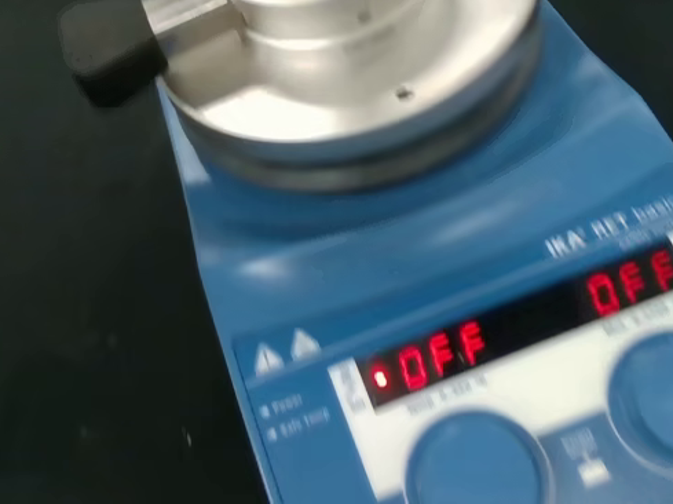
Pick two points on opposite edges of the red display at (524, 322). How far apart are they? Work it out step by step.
Actual size ≈ 1.4 cm
Opposite edges: (516, 301), (532, 343)
Apparent size = √((532 − 516)² + (343 − 301)²) = 45 px
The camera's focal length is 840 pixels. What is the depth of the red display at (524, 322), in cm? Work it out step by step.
Depth = focal length × actual size / apparent size = 840 × 1.4 / 45 = 26.1 cm
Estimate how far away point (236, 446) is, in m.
0.30
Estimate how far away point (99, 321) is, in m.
0.35
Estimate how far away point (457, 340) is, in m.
0.27
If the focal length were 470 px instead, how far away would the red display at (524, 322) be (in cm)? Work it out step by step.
Depth = focal length × actual size / apparent size = 470 × 1.4 / 45 = 14.6 cm
